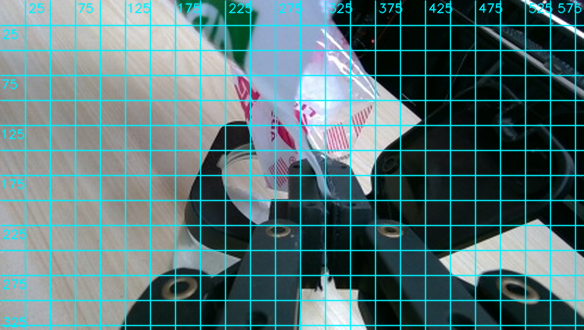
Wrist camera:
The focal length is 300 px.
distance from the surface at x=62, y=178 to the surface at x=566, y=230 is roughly 1383 millimetres
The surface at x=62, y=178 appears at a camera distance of 185 millimetres.
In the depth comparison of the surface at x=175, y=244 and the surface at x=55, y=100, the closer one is the surface at x=175, y=244.
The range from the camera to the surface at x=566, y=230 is 1016 millimetres.
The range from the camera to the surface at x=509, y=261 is 339 millimetres.
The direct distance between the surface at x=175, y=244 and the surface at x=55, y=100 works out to 145 millimetres.
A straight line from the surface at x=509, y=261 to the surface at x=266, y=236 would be 381 millimetres long.
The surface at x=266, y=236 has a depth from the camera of 71 millimetres.
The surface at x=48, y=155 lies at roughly 190 millimetres from the camera.
